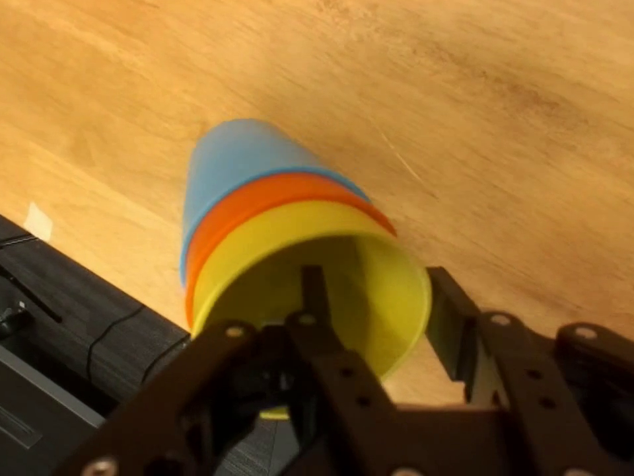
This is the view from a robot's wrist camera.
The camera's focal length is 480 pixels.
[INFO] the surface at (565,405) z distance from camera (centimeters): 9
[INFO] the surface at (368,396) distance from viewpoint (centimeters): 9
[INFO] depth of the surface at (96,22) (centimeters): 26
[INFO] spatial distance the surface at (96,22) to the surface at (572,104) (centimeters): 24
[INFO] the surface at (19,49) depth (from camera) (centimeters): 28
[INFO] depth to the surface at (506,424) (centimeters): 9
